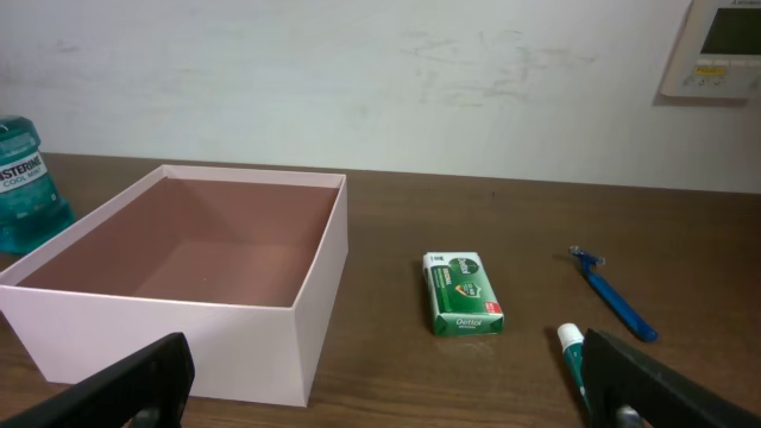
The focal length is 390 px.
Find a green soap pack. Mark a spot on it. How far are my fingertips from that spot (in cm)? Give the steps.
Where the fingertips would meet: at (376, 354), depth ≈ 9.5 cm
Green soap pack: at (466, 308), depth ≈ 31.5 cm
Ahead = object depth − fingertip depth = 31.5 − 9.5 = 22.0 cm
Right of the fingertips ≈ 7.3 cm
Down from the fingertips ≈ 4.4 cm
Distance = √(ahead² + right² + down²) = √(22.0² + 7.3² + 4.4²) = 23.6 cm
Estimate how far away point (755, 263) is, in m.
0.426
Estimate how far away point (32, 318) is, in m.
0.239
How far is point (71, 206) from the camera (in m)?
0.510
